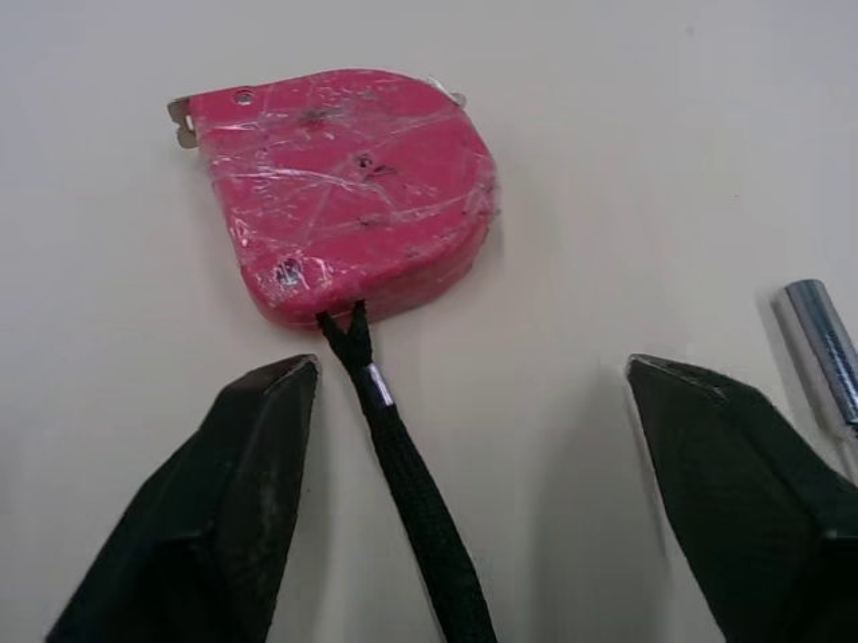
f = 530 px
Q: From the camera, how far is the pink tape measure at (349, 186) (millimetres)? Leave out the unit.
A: 104
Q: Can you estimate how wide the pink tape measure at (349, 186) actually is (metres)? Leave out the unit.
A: 0.055
